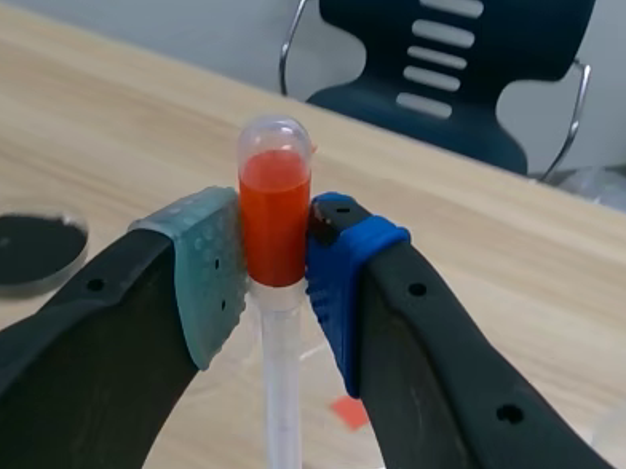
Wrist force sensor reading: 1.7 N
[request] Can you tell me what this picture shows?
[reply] Two gripper fingers, one with a pale green tip and one with a blue tip, hold a clear dropper with orange-red contents in its bulb above a light wooden table, with a dark chair behind it.
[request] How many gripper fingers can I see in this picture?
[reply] two fingers
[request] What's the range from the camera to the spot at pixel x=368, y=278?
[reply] ~3.3 inches
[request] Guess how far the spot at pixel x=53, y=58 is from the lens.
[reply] ~24.4 inches
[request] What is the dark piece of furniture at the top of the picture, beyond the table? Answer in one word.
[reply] chair
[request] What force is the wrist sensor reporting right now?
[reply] The wrist sensor is reporting 1.7 N.
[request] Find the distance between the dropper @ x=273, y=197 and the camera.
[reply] ~3.7 inches
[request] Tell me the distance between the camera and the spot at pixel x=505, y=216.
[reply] ~20.4 inches
